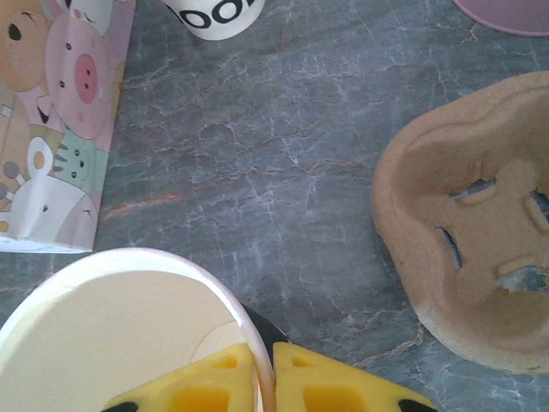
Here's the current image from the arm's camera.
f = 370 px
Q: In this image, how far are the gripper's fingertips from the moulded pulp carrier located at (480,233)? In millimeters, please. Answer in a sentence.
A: From the end effector fingertips to the moulded pulp carrier located at (480,233) it is 136mm.
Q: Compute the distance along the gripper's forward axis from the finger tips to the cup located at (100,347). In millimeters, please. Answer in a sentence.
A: Projected onto the approach axis, the distance from the fingertips to the cup located at (100,347) comes to 23mm.
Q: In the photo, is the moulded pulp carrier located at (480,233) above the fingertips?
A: Yes.
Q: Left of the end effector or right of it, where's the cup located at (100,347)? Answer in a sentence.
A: To center on the cup located at (100,347), the arm must translate left.
